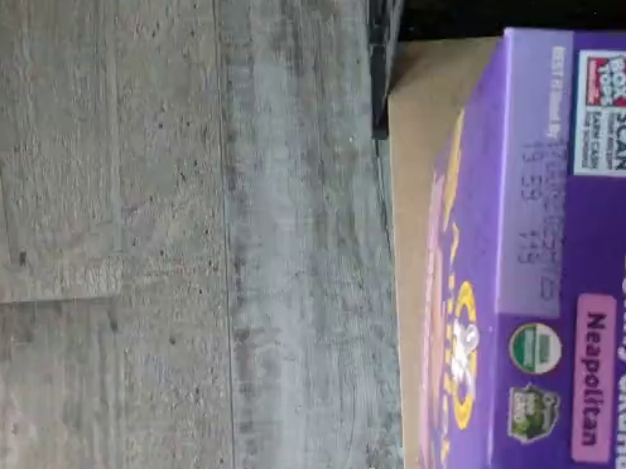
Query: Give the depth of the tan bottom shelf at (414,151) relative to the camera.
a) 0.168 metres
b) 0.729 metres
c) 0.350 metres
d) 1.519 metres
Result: c)
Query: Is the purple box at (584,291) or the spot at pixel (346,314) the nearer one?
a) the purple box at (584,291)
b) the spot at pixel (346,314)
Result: a)
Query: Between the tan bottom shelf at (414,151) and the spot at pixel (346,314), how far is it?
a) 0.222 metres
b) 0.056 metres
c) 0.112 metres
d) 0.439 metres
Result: c)
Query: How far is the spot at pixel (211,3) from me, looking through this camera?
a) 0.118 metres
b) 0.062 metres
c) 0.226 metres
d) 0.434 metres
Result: d)
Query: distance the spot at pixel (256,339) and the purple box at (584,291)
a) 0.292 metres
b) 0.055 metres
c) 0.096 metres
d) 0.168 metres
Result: a)
